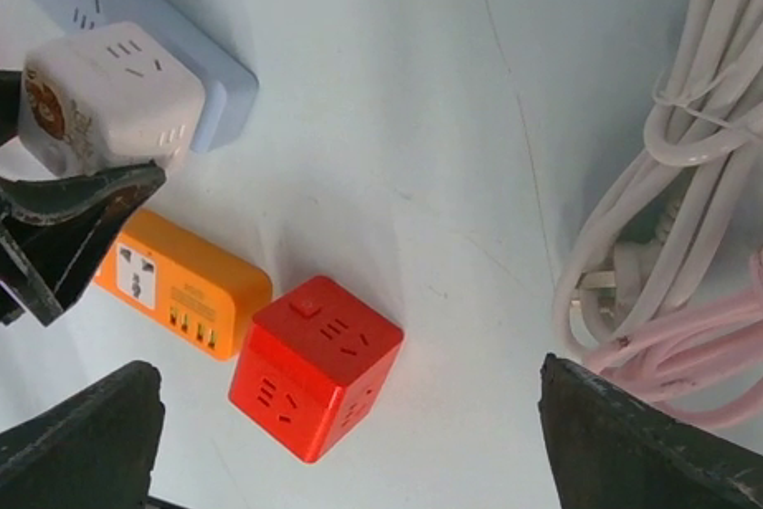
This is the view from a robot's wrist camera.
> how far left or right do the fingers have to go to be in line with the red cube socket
left by 0.6 in
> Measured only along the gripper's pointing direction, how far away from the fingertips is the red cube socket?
around 4.2 in
